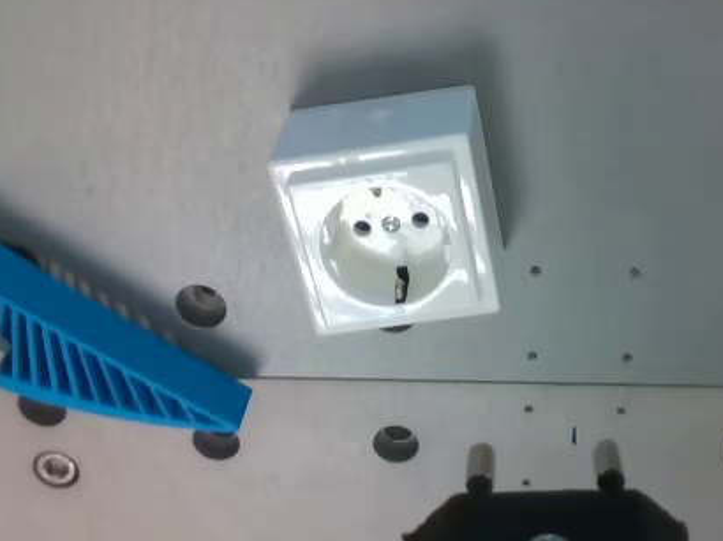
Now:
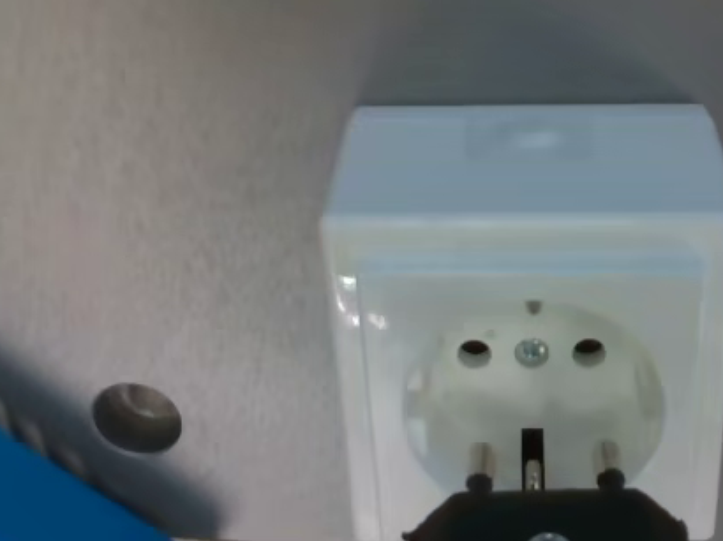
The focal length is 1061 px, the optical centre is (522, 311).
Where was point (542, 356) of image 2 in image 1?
[397, 226]
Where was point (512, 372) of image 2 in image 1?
[384, 237]
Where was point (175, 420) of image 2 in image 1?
[222, 306]
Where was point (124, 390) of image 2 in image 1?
[191, 291]
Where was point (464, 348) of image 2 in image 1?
[357, 226]
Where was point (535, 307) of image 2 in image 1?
[377, 192]
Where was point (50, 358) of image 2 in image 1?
[148, 276]
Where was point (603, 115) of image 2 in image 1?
[417, 97]
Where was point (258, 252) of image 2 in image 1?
[252, 199]
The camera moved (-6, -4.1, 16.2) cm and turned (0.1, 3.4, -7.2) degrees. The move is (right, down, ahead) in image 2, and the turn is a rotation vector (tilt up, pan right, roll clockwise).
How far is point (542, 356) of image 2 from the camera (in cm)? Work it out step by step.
Match in image 1: (397, 226)
Lens distortion: small
Corrected for the turn = (397, 226) rotated by (-0.1, -3.4, 7.2) degrees = (345, 208)
Shift in x = 345 - 542 = -197 px
Pixels from centre = 345 - 522 = -177 px
Depth = (focal length * move right - pixels from centre * move ahead) / shift = (1061 * (-6) - (-177) * 16.2) / (-197) = (-6366 - (-2867.4)) / (-197) = -3498.6 / (-197) = 17.8 cm
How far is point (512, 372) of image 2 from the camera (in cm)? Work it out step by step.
Match in image 1: (384, 237)
Lens distortion: small
Corrected for the turn = (384, 237) rotated by (-0.1, -3.4, 7.2) degrees = (330, 217)
Shift in x = 330 - 512 = -182 px
Pixels from centre = 330 - 522 = -192 px
Depth = (focal length * move right - pixels from centre * move ahead) / shift = (1061 * (-6) - (-192) * 16.2) / (-182) = (-6366 - (-3110.4)) / (-182) = -3255.6 / (-182) = 17.9 cm
